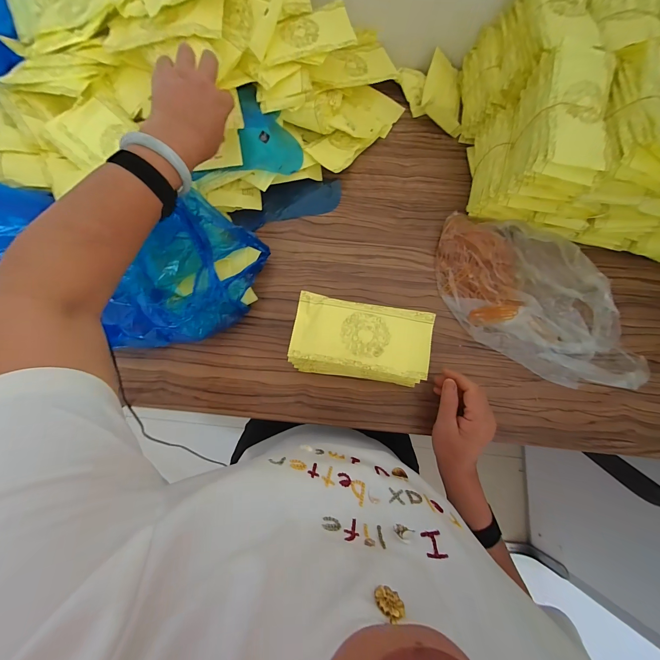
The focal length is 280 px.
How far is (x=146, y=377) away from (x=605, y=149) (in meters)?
0.68

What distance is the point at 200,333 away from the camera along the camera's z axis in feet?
1.28

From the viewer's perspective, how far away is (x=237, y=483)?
8.71 inches

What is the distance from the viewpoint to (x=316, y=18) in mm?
453

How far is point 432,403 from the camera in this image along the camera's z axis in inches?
16.48

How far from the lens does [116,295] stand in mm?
370

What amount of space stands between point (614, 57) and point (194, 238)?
23.58 inches

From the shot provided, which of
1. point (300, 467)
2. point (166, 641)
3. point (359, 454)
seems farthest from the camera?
point (359, 454)

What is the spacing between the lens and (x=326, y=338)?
0.36m

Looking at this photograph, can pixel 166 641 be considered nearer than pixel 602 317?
Yes

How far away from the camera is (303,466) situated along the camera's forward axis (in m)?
0.27

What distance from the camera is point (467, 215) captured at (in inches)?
18.86

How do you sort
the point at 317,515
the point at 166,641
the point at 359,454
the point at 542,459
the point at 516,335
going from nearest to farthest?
the point at 166,641 < the point at 317,515 < the point at 359,454 < the point at 516,335 < the point at 542,459

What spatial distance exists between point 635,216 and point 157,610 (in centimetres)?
67.3

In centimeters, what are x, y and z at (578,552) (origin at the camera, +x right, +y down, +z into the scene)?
(78.7, 70.4, 90.0)

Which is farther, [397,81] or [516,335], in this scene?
[397,81]

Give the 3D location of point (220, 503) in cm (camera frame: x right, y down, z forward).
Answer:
(-7.7, 12.1, 19.8)

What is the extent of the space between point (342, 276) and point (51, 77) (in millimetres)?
546

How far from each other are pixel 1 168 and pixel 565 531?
5.397ft

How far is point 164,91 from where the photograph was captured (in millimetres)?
325

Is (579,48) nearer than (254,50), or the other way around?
(579,48)

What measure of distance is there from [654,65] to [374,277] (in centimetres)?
41.4

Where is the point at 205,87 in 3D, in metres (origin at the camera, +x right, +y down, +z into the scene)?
(-0.151, -0.294, 0.345)
